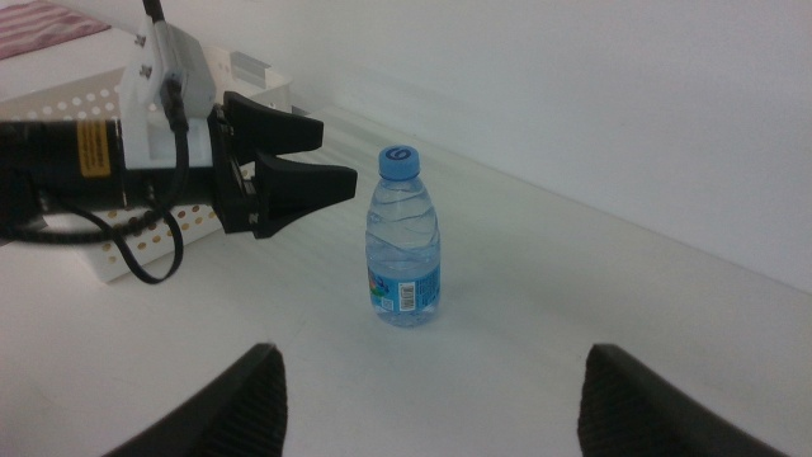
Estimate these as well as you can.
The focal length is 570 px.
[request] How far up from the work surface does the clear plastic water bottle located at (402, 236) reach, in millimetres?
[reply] It's 170 millimeters tall.
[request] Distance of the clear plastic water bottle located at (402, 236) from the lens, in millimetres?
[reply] That's 444 millimeters.
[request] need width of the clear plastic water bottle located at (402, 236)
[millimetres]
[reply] About 60 millimeters across.
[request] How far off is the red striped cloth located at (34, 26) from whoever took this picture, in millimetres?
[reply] It's 1176 millimeters away.
